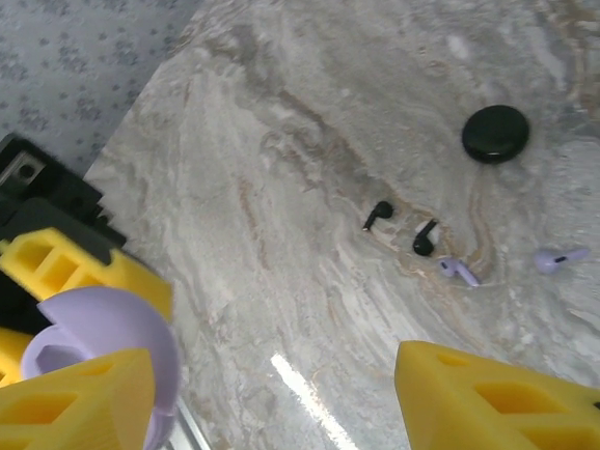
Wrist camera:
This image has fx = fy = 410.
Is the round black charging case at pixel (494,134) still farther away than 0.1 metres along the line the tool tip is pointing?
Yes.

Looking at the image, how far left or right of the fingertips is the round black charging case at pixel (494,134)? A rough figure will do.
Maybe 0.18 metres right.

